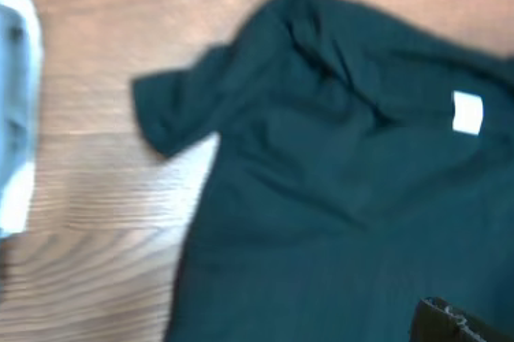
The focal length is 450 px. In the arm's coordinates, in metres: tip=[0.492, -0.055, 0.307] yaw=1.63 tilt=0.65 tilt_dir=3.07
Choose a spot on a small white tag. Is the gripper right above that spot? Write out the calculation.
Small white tag: at (466, 101)
Going straight down, the gripper lands at: (165, 258)
Offset right in the picture ≈ 0.294 m
Offset up in the picture ≈ 0.154 m
Picture right, in the arm's axes = (cos(yaw), sin(yaw)) = (cos(1.63), sin(1.63)) = (-0.059, 0.998)
Picture up, in the arm's axes = (-sin(yaw), cos(yaw)) = (-0.998, -0.059)
Move = offset right × picture right + offset up × picture up = 0.294 × (-0.059, 0.998) + 0.154 × (-0.998, -0.059) = (-0.171, 0.284) m
Goal = tip + move = (0.492, -0.055) + (-0.171, 0.284) = (0.321, 0.229) m
Distance to move = √((-0.171)² + 0.284²) = 0.332 m
Lined up (within 0.02 m)? 0.332 ≥ 0.02, so no
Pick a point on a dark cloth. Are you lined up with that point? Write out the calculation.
Dark cloth: at (372, 209)
Going straight down, the gripper lands at: (165, 258)
Offset right in the picture ≈ 0.193 m
Offset up in the picture ≈ 0.047 m
Picture right, in the arm's axes = (cos(yaw), sin(yaw)) = (cos(1.63), sin(1.63)) = (-0.059, 0.998)
Picture up, in the arm's axes = (-sin(yaw), cos(yaw)) = (-0.998, -0.059)
Move = offset right × picture right + offset up × picture up = 0.193 × (-0.059, 0.998) + 0.047 × (-0.998, -0.059) = (-0.058, 0.190) m
Goal = tip + move = (0.492, -0.055) + (-0.058, 0.190) = (0.434, 0.135) m
Distance to move = √((-0.058)² + 0.190²) = 0.199 m
Lined up (within 0.02 m)? 0.199 ≥ 0.02, so no
